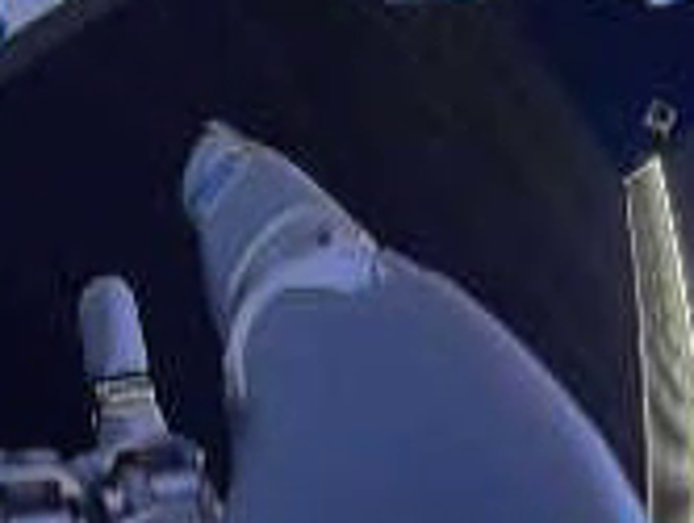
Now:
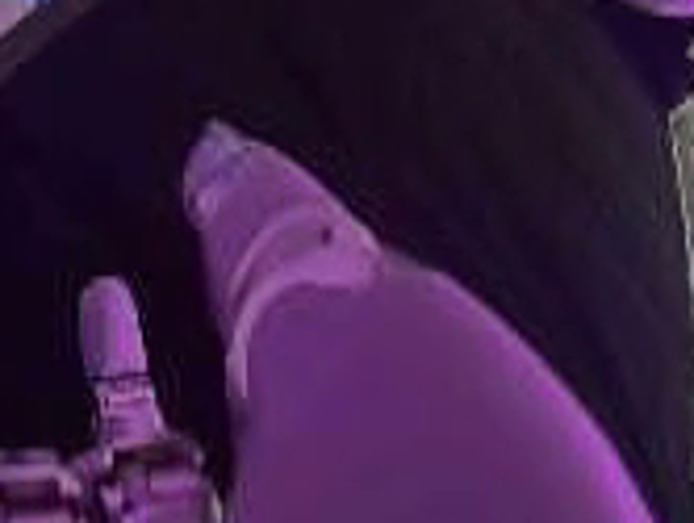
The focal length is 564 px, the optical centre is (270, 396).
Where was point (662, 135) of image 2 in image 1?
[617, 200]
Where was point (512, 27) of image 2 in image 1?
[473, 88]
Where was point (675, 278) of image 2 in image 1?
[626, 340]
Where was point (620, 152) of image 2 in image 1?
[575, 216]
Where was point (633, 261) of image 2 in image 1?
[583, 323]
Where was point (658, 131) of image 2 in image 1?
[613, 195]
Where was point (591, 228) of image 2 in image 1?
[542, 289]
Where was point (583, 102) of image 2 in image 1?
[540, 165]
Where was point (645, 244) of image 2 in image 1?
[596, 307]
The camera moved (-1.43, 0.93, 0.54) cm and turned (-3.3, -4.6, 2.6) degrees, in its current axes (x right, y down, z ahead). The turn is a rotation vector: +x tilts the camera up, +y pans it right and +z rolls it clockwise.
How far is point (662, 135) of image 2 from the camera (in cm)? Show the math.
Same point in image 1: (617, 200)
Lens distortion: too large to triangulate
Estimated depth: about 180.9 cm
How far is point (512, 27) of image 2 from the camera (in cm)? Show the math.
Same point in image 1: (473, 88)
Lens distortion: too large to triangulate
Estimated depth: about 133.9 cm
